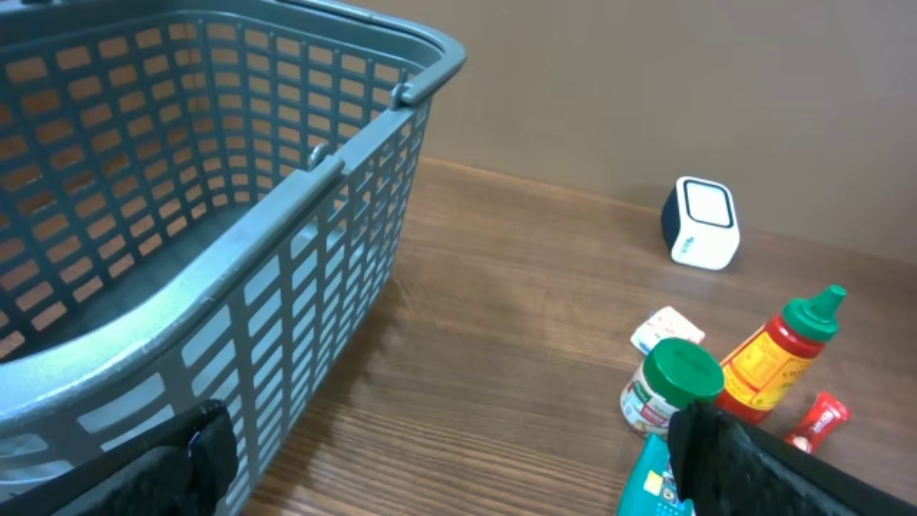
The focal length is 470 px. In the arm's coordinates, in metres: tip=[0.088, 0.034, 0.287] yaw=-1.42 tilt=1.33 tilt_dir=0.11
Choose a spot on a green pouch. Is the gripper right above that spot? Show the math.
Green pouch: pixel (651, 486)
Going straight down, the gripper lands: below the image
Error right in the image ≈ 0.215 m
Error up in the image ≈ 0.128 m
Image right, in the arm's axes = (cos(yaw), sin(yaw)) = (cos(-1.42), sin(-1.42)) = (0.150, -0.989)
Image up, in the arm's axes = (-sin(yaw), cos(yaw)) = (0.989, 0.150)
Move = error right × image right + error up × image up = 0.215 × (0.150, -0.989) + 0.128 × (0.989, 0.150) = (0.159, -0.193) m
New position = tip + move = (0.088, 0.034) + (0.159, -0.193) = (0.247, -0.159) m
Length of the move = √(0.159² + (-0.193)²) = 0.250 m
Lined up (within 0.02 m)? 0.250 ≥ 0.02, so no
